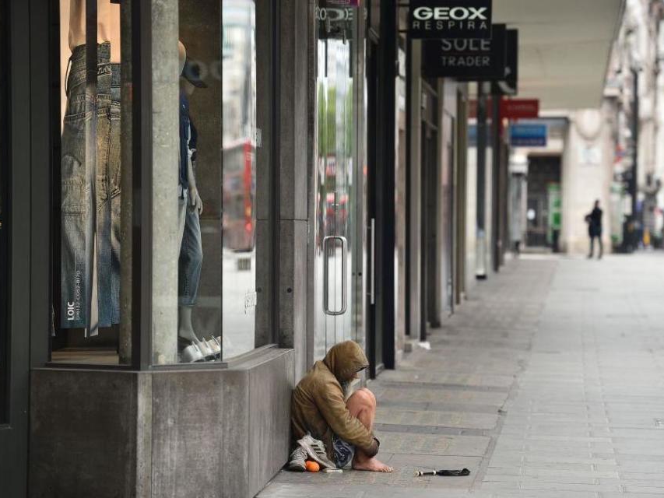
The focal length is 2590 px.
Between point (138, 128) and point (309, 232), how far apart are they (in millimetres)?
4200

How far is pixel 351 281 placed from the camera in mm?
21484

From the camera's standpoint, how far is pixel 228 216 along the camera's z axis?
1488 centimetres

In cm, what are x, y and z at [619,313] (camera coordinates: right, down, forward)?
(444, 100, 4005)

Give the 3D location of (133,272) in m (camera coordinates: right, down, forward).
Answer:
(-1.02, 0.12, 13.35)

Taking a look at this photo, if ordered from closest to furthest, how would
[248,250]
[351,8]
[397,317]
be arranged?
1. [248,250]
2. [351,8]
3. [397,317]

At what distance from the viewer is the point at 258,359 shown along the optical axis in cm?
1501

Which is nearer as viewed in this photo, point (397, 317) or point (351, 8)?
point (351, 8)

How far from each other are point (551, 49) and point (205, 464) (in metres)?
32.0

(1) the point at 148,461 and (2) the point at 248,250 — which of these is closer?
(1) the point at 148,461

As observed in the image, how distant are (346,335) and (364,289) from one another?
78.9 inches

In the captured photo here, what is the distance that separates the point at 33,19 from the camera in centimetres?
1354

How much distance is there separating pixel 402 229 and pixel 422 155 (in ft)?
14.4

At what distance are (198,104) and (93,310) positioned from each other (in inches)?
50.8

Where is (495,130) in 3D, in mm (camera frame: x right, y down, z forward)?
(3915, -2843, 62115)

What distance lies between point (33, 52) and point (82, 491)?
2.30 m

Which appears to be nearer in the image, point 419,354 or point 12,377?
point 12,377

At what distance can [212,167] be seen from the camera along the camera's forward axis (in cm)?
1456

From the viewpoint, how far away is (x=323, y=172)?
18.9 metres

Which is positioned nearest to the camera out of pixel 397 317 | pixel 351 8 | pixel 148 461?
pixel 148 461

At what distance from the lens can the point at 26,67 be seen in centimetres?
1349

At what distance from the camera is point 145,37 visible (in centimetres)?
1331

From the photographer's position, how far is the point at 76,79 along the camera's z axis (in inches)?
559
